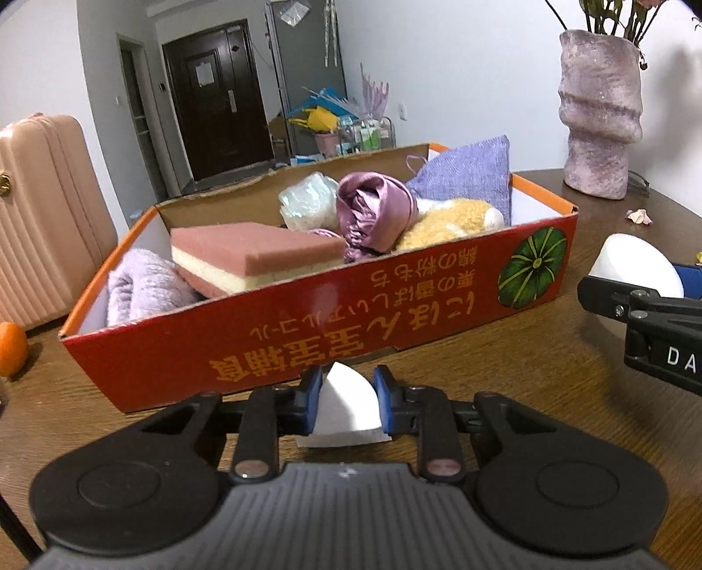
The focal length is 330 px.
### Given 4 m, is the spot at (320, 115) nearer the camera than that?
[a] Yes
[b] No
a

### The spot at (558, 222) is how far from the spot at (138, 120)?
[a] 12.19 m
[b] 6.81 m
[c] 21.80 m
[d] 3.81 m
d

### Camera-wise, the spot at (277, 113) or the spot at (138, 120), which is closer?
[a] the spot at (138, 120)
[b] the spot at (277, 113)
a

